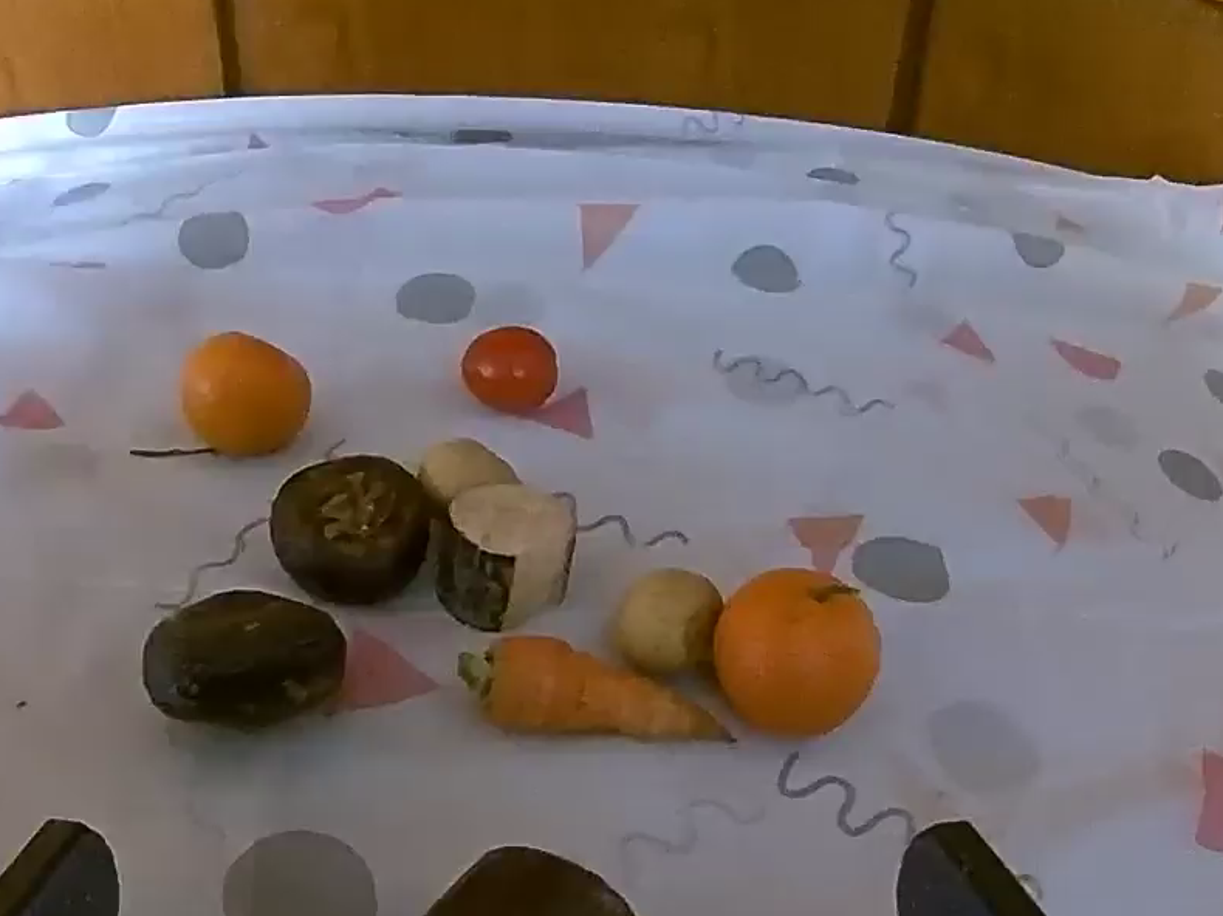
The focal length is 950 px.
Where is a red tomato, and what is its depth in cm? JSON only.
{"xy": [513, 367], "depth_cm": 30.1}
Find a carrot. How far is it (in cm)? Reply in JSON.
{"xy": [530, 681], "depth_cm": 20.8}
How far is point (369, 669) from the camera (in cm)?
22.6
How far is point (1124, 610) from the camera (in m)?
0.25
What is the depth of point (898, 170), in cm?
47.4
